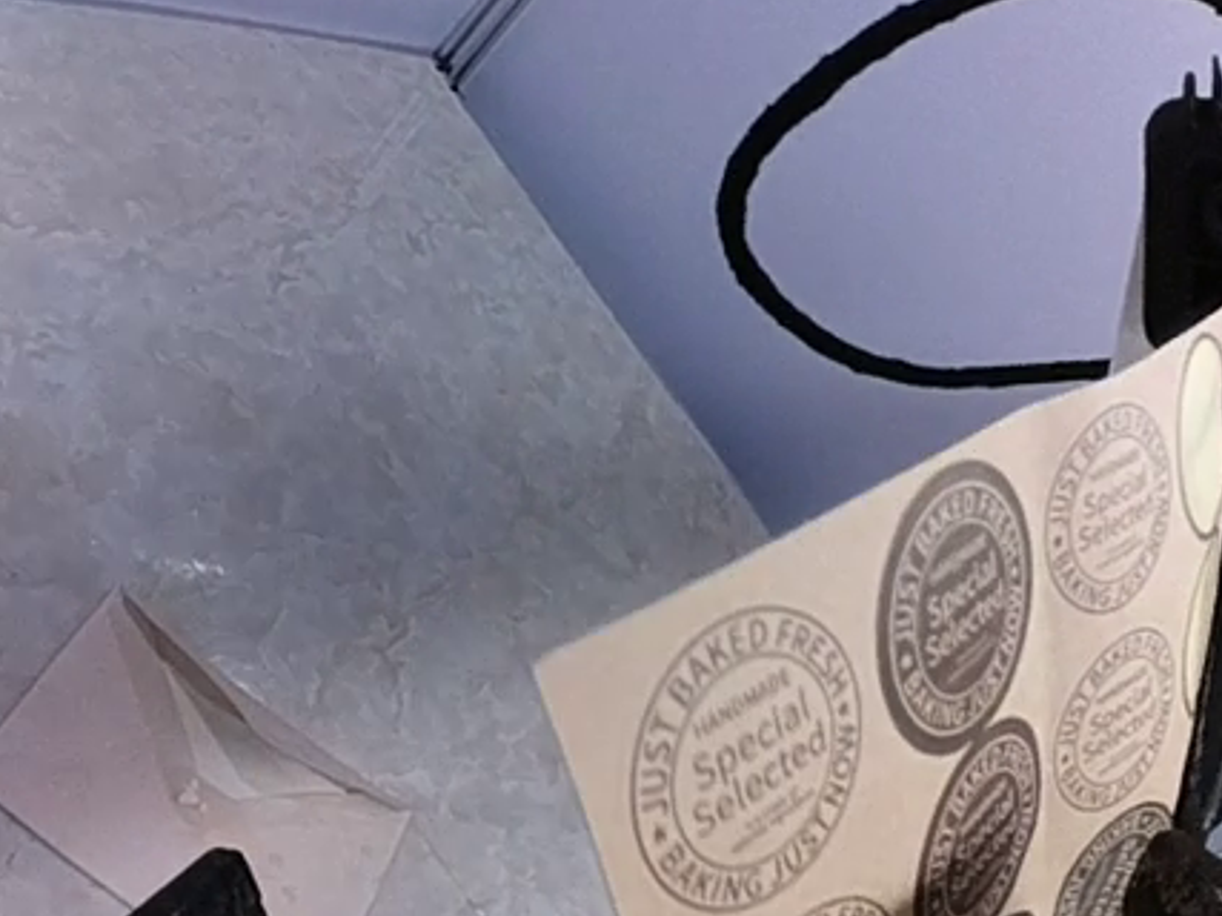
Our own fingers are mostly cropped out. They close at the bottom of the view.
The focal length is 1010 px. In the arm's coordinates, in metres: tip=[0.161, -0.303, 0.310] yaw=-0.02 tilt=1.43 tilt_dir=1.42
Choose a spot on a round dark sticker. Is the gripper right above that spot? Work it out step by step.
Round dark sticker: pixel (954, 579)
Going straight down, the gripper lands at: (694, 908)
Error right in the picture ≈ -0.002 m
Error up in the picture ≈ 0.017 m
Picture right, in the arm's axes = (cos(yaw), sin(yaw)) = (cos(-0.02), sin(-0.02)) = (1.000, -0.020)
Picture up, in the arm's axes = (-sin(yaw), cos(yaw)) = (0.020, 1.000)
Move = error right × picture right + error up × picture up = -0.002 × (1.000, -0.020) + 0.017 × (0.020, 1.000) = (-0.002, 0.017) m
Goal = tip + move = (0.161, -0.303) + (-0.002, 0.017) = (0.159, -0.286) m
Length of the move = √((-0.002)² + 0.017²) = 0.017 m
Lined up (within 0.02 m)? 0.017 < 0.02, so yes
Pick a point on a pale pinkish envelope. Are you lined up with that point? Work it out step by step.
Pale pinkish envelope: pixel (135, 757)
Going straight down, the gripper lands at: (694, 908)
Error right in the picture ≈ -0.018 m
Error up in the picture ≈ 0.145 m
Picture right, in the arm's axes = (cos(yaw), sin(yaw)) = (cos(-0.02), sin(-0.02)) = (1.000, -0.020)
Picture up, in the arm's axes = (-sin(yaw), cos(yaw)) = (0.020, 1.000)
Move = error right × picture right + error up × picture up = -0.018 × (1.000, -0.020) + 0.145 × (0.020, 1.000) = (-0.015, 0.145) m
Goal = tip + move = (0.161, -0.303) + (-0.015, 0.145) = (0.146, -0.158) m
Length of the move = √((-0.015)² + 0.145²) = 0.146 m
Lined up (within 0.02 m)? 0.146 ≥ 0.02, so no
